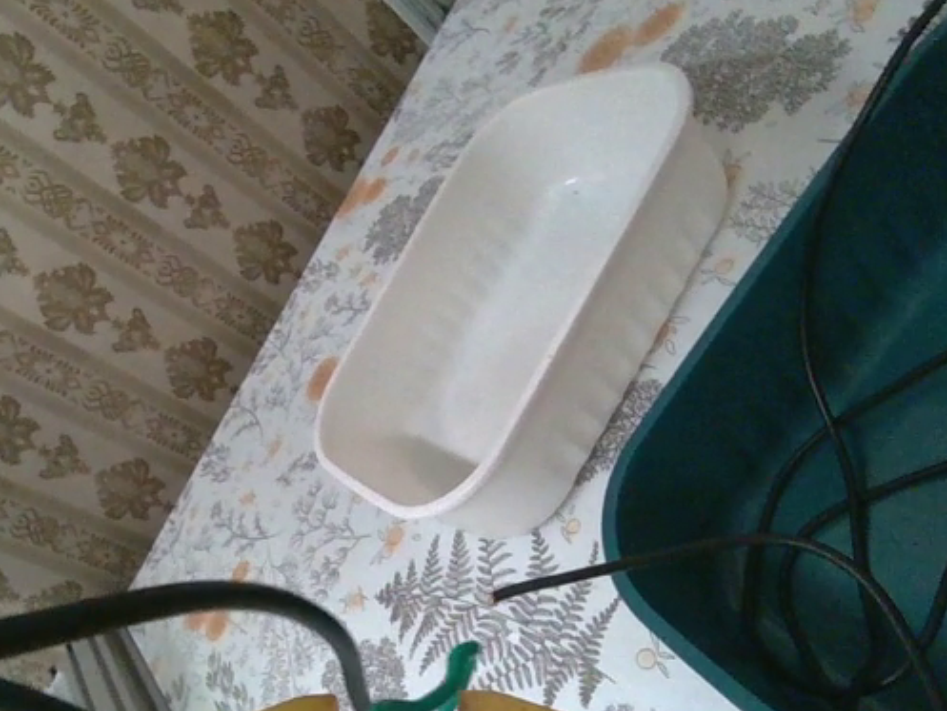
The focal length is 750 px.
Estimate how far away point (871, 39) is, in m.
0.338
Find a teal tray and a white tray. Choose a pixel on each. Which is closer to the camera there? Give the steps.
Teal tray: at (919, 256), depth: about 26.8 cm
White tray: at (538, 313), depth: about 42.7 cm
Comparison: 26.8 < 42.7
Closer: teal tray
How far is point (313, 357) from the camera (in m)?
0.620
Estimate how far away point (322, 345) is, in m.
0.617
